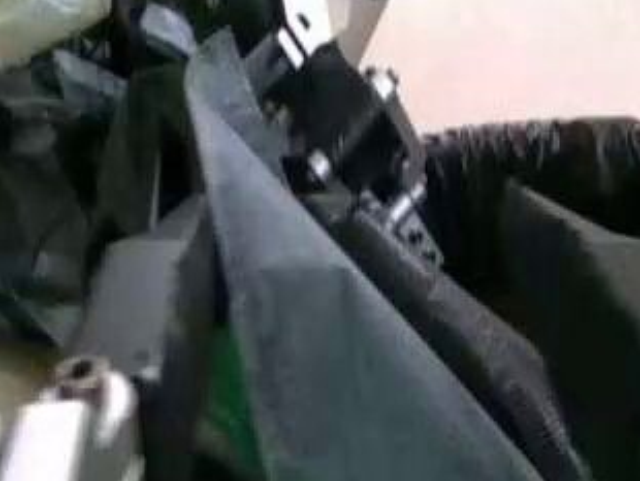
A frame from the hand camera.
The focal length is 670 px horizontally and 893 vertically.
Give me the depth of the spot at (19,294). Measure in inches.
25.7 inches
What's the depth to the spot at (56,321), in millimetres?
663 millimetres
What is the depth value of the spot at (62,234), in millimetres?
691 millimetres
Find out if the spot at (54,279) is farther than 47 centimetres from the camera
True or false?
True
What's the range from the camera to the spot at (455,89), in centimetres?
70.4 centimetres
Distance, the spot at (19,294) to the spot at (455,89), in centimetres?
47.1 centimetres
